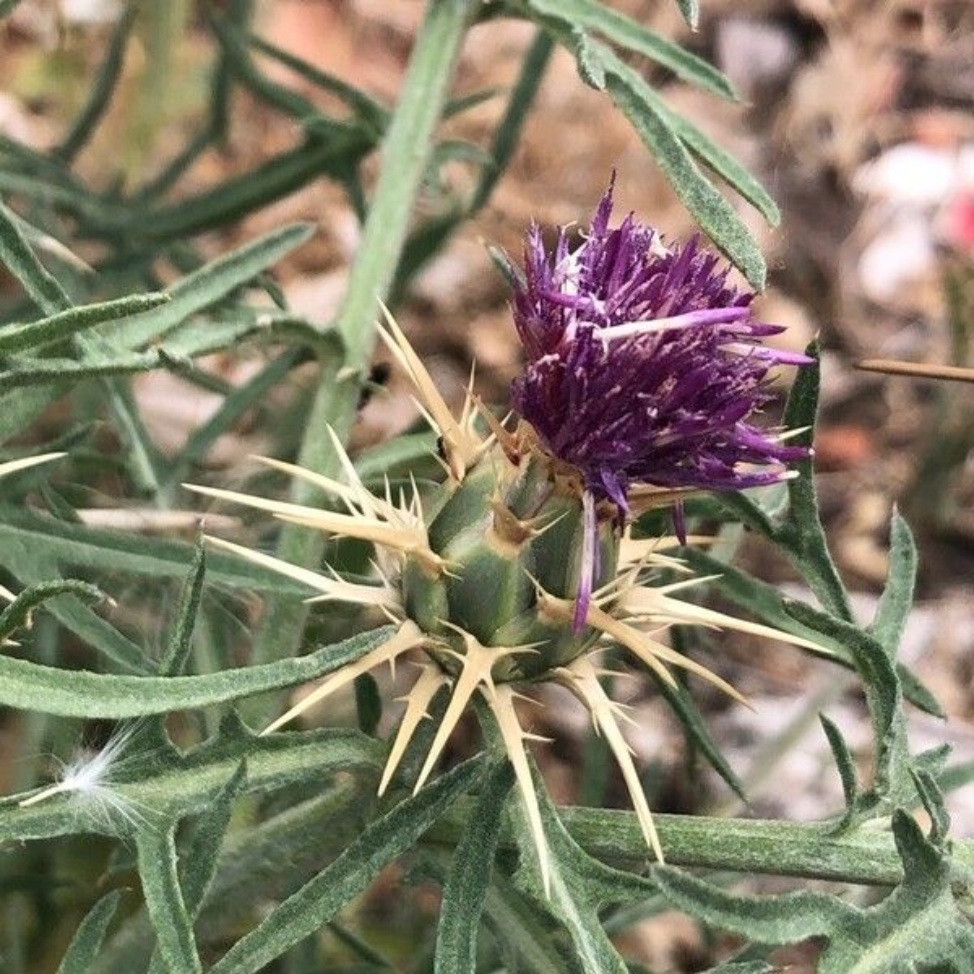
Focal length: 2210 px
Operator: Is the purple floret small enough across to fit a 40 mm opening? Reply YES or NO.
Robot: YES
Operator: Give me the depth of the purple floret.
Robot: ~117 mm
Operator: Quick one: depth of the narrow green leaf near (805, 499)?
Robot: ~140 mm
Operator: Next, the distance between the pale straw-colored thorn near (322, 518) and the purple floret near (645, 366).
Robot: ~19 mm
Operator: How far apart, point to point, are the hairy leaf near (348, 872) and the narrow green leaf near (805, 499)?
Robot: ~39 mm
